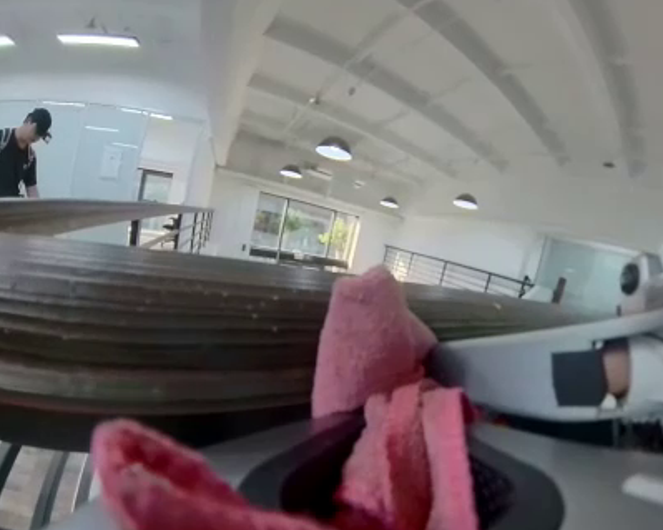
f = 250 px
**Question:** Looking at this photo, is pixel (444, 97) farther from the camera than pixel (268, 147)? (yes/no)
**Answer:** No

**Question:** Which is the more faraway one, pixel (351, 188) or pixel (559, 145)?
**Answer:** Pixel (351, 188)

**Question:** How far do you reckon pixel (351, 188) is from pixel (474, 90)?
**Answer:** Roughly 13 feet

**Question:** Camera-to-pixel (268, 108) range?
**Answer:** Roughly 16 feet

